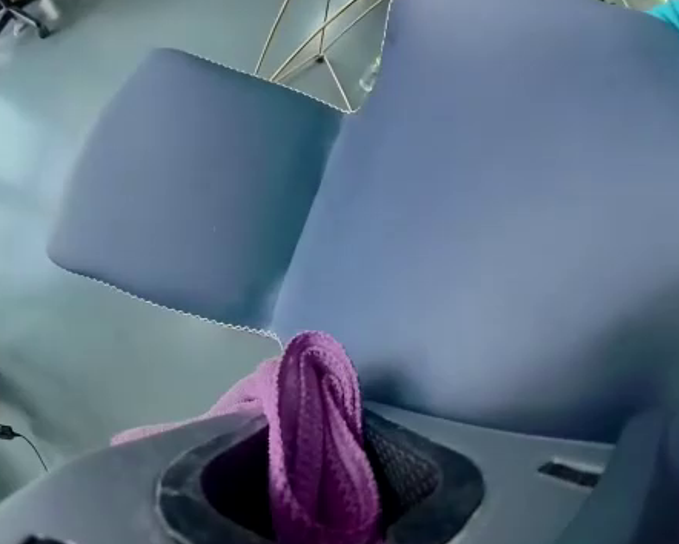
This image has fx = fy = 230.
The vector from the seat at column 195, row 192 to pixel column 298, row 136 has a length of 7 in.
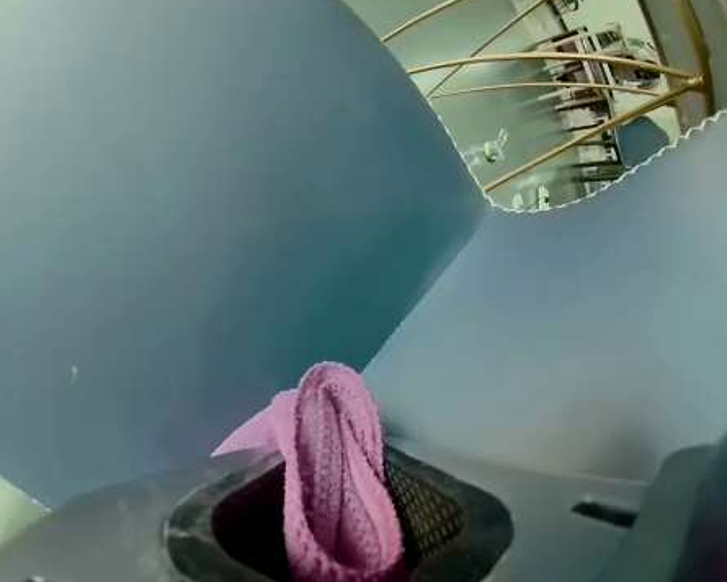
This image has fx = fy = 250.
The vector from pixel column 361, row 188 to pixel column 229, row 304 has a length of 4 in.
